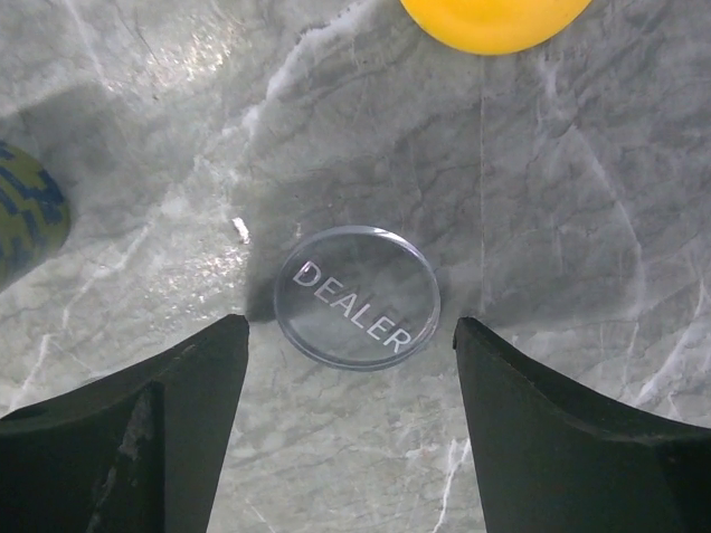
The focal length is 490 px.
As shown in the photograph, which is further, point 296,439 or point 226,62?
point 296,439

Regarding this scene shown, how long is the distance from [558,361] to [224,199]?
11.7cm

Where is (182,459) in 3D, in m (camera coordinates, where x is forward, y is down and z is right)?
(0.099, 0.039, -0.035)

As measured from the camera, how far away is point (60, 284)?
0.156 metres

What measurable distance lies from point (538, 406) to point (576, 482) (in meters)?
0.017

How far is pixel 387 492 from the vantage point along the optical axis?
19.5cm

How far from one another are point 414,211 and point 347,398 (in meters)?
0.074

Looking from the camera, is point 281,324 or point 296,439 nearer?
point 281,324

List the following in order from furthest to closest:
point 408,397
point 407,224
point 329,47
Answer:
point 408,397 → point 407,224 → point 329,47

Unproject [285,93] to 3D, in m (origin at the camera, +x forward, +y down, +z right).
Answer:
(0.123, -0.044, -0.018)

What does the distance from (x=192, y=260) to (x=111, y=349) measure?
0.050m

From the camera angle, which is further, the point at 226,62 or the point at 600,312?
the point at 600,312

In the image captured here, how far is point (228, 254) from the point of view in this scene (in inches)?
5.77

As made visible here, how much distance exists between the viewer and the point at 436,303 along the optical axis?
0.150 meters

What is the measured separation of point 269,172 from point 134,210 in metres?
0.043

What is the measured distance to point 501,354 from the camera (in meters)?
0.105

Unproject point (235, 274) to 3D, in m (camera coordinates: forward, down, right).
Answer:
(0.150, 0.002, -0.037)

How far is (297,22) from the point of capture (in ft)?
0.376

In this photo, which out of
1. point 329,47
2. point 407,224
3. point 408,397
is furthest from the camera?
point 408,397

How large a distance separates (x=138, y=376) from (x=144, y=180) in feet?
0.210

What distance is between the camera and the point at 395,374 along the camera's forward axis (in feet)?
0.541

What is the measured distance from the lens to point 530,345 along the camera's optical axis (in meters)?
0.156

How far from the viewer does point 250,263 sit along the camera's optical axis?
14.8cm
